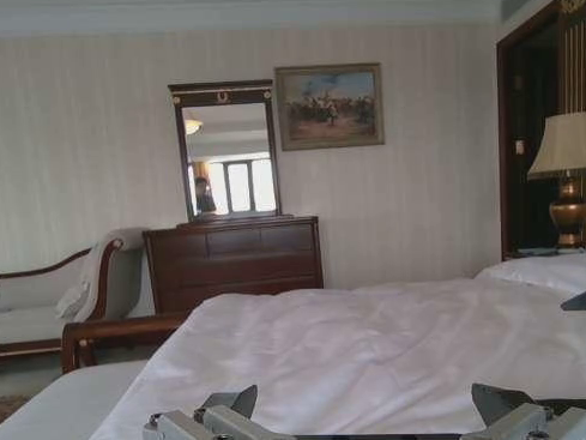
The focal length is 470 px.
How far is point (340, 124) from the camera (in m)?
3.64
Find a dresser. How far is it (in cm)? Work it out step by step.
Location: (200, 261)
Endpoints: (149, 273), (319, 246)
Size in pixels = sqrt((319 - 149)^2 + (273 - 246)^2) = 172 px
True size: about 114.7 cm
Depth = focal length * true size / size in pixels = 470 * 114.7 / 172 = 313.4 cm
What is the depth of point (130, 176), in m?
3.48
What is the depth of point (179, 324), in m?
1.74
